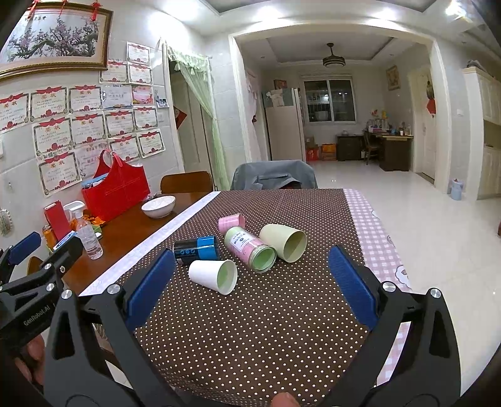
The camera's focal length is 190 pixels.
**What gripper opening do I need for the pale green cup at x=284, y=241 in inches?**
Something like 2.7in.

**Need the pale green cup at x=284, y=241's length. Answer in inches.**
I'd guess 4.6in.

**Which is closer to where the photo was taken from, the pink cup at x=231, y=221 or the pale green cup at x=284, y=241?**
Should be the pale green cup.

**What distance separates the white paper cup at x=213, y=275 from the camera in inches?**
Roughly 13.2in.

